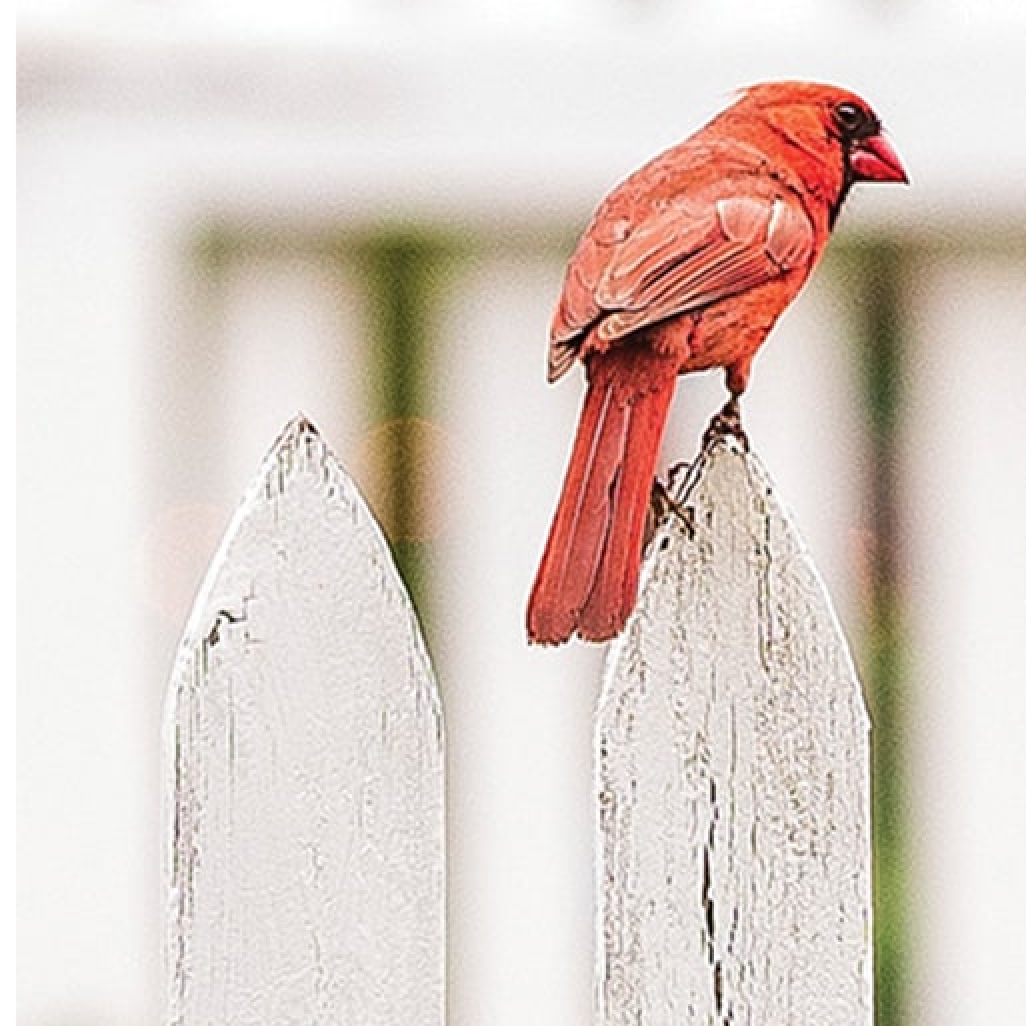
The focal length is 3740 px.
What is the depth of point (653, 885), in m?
1.294
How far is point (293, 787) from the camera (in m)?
1.293
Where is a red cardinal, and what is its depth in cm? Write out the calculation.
Location: (685, 313)
Endpoints: (529, 637), (803, 85)
Size in pixels = sqrt((803 - 529)**2 + (637 - 85)**2) = 616 px
True size ~ 19.5 cm
Distance from the camera = focal length * true size / size in pixels = 3740 * 19.5 / 616 = 118.4 cm
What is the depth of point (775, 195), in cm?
119.2
